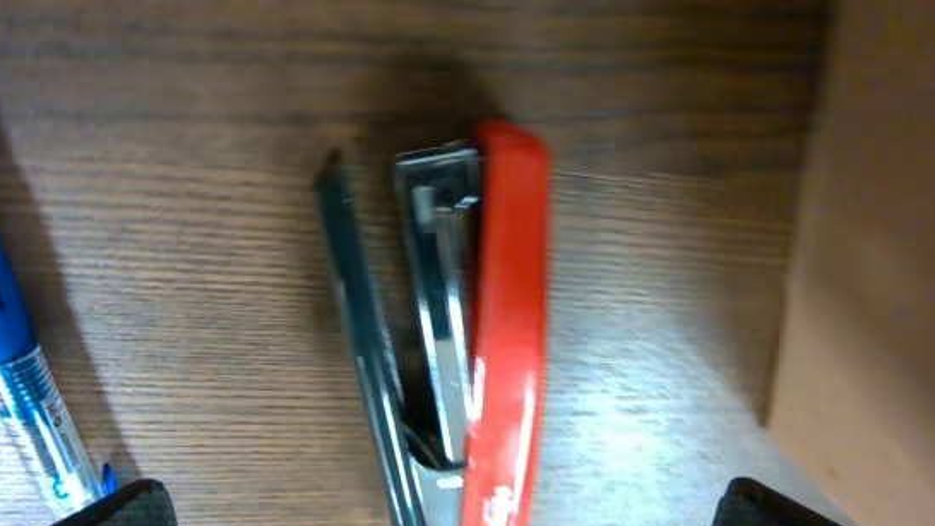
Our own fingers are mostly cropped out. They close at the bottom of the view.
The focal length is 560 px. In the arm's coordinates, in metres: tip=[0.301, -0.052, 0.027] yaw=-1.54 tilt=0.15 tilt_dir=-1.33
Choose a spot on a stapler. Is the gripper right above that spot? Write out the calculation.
Stapler: pixel (456, 446)
Spot straight below the gripper: (431, 424)
Offset right in the image ≈ 0.005 m
Offset up in the image ≈ -0.005 m
Image right, in the arm's axes = (cos(yaw), sin(yaw)) = (cos(-1.54), sin(-1.54)) = (0.031, -1.000)
Image up, in the arm's axes = (-sin(yaw), cos(yaw)) = (1.000, 0.031)
Move = offset right × image right + offset up × image up = 0.005 × (0.031, -1.000) + (-0.005) × (1.000, 0.031) = (-0.005, -0.005) m
New position = tip + move = (0.301, -0.052) + (-0.005, -0.005) = (0.296, -0.057) m
Distance to move = √((-0.005)² + (-0.005)²) = 0.007 m
Lined up (within 0.02 m)? 0.007 < 0.02, so yes
